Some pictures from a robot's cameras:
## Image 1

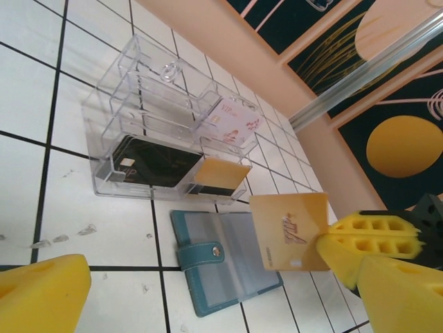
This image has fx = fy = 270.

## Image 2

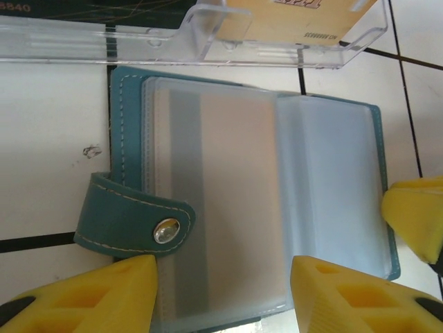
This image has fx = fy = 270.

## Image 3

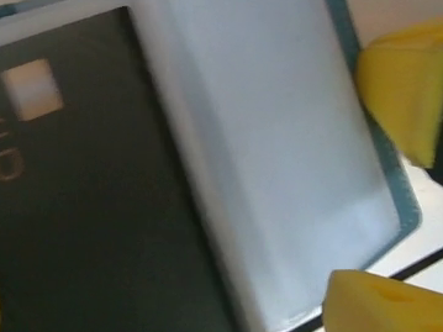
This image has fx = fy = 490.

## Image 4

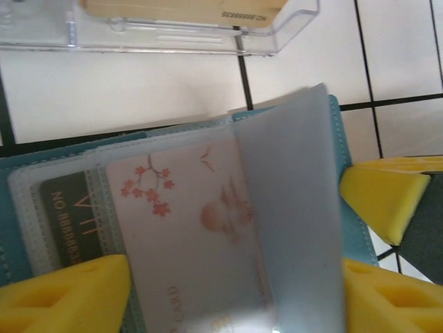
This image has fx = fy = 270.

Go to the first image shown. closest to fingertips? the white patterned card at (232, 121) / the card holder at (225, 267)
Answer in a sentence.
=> Of the white patterned card at (232, 121) and the card holder at (225, 267), the fingers are closer to the card holder.
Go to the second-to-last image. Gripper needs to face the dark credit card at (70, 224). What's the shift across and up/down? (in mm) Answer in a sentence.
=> The gripper is lined up with the dark credit card at (70, 224) once it moves 19 millimeters left and 6 millimeters up.
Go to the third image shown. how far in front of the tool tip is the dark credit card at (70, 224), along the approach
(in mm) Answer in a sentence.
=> Looking down the gripper's axis, the fingertips are behind the dark credit card at (70, 224) by 13 millimeters.
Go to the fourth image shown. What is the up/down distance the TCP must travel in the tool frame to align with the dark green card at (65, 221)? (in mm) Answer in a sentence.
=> In tool coordinates, the vertical delta from the gripper's pointing axis to the dark green card at (65, 221) is 19 millimeters up.
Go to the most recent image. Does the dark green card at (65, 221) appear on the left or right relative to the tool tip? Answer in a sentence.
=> To reach the dark green card at (65, 221), the hand has to go left.
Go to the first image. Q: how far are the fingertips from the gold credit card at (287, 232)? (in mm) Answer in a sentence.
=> The gold credit card at (287, 232) lies roughly 130 millimeters from the fingertips.
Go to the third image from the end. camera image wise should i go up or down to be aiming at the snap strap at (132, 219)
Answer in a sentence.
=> For the jaws to point directly at the snap strap at (132, 219), the camera frame direction is up.
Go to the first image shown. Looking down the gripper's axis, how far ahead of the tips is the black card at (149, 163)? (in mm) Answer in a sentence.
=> Looking down the gripper's axis, the fingertips are behind the black card at (149, 163) by 160 millimeters.
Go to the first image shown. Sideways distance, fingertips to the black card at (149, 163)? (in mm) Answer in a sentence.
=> Taken left-right from the claw, the black card at (149, 163) is located 68 millimeters left.
